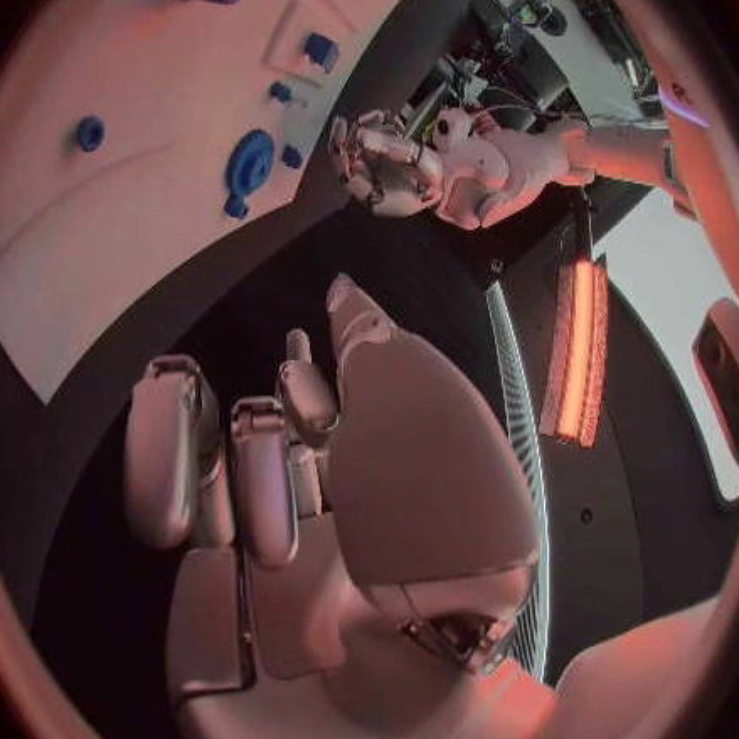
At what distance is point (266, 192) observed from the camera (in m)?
0.257

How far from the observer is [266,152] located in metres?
0.177

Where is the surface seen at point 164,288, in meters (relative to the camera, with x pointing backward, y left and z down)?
(-0.175, 0.216, -0.071)

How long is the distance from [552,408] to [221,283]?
26.34 inches

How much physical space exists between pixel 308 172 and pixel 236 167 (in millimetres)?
216

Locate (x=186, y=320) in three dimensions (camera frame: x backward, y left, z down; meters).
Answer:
(-0.253, 0.256, -0.057)

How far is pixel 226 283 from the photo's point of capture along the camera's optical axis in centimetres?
31.8

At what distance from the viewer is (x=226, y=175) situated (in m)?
0.166

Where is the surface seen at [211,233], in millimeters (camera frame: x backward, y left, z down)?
(-200, 176, -124)

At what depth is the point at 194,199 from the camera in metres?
0.145

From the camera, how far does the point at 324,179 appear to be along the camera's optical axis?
0.418 m

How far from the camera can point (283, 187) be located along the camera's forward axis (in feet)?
0.951

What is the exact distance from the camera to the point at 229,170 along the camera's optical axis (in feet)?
0.531

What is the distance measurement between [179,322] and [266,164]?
19.8 centimetres

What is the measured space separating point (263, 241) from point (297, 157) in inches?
6.46

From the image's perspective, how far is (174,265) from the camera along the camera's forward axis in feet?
0.553
